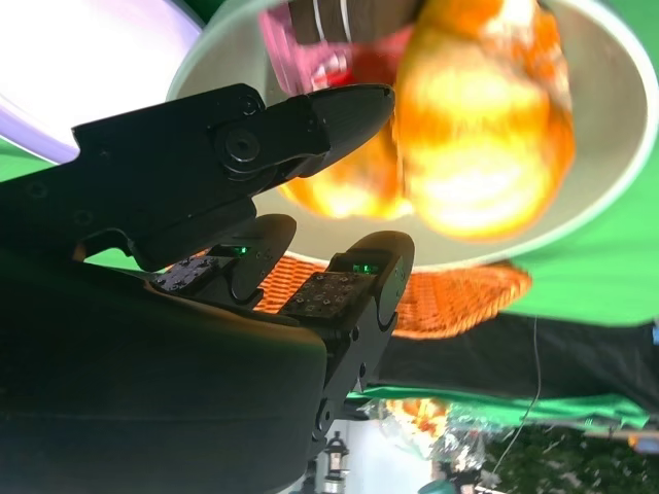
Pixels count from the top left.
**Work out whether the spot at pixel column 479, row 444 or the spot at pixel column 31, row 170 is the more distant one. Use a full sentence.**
Looking at the spot at pixel column 479, row 444 and the spot at pixel column 31, row 170, the one further back is the spot at pixel column 479, row 444.

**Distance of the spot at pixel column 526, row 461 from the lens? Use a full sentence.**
The spot at pixel column 526, row 461 lies at roughly 147.4 inches from the camera.

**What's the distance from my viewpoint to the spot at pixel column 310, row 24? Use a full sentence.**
The range from the camera to the spot at pixel column 310, row 24 is 5.5 inches.

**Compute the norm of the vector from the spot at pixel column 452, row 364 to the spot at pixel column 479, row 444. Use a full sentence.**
In the real scene, the spot at pixel column 452, row 364 and the spot at pixel column 479, row 444 are separated by 9.5 inches, point to point.

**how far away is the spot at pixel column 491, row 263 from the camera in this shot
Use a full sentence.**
The camera sees the spot at pixel column 491, row 263 at a depth of 11.5 inches.

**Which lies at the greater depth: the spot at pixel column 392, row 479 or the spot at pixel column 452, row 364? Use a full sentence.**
Depth comparison of the spot at pixel column 392, row 479 and the spot at pixel column 452, row 364: the farther is the spot at pixel column 392, row 479.

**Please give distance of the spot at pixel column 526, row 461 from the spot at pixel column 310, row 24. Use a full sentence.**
The real-world distance between the spot at pixel column 526, row 461 and the spot at pixel column 310, row 24 is approximately 179.8 inches.

